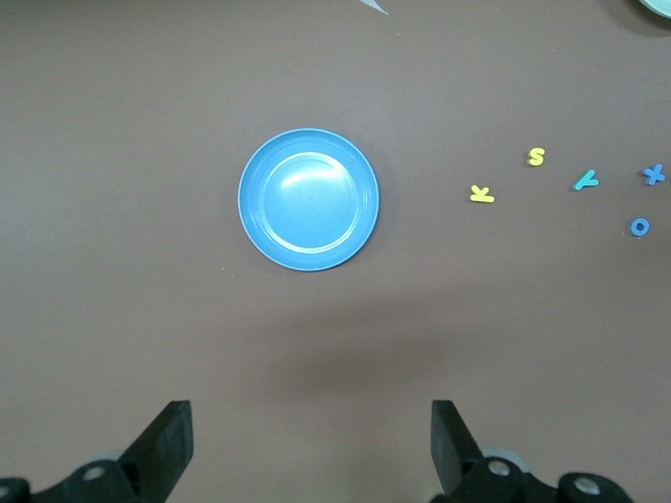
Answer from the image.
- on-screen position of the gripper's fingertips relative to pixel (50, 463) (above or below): above
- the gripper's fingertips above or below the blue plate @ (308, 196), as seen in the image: below
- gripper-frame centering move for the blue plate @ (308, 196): left by 3.3 centimeters and up by 11.0 centimeters
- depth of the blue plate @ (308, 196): 58.2 centimeters
